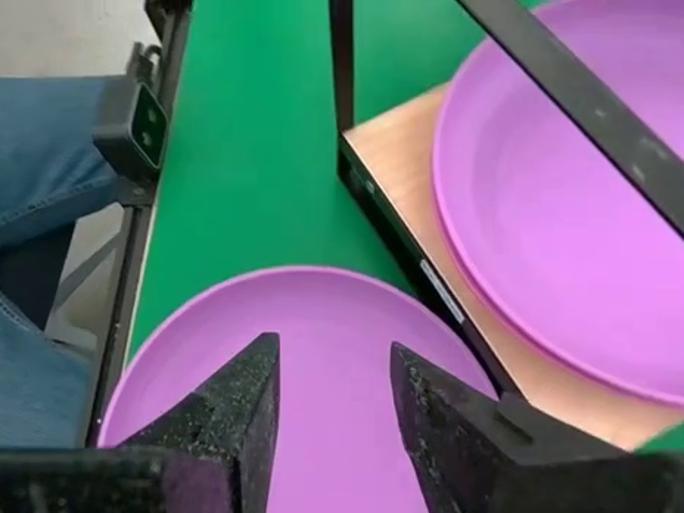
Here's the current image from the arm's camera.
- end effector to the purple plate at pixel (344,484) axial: 0.085 m
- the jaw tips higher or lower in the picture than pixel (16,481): higher
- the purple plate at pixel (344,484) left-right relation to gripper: right
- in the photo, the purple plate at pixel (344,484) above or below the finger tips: below
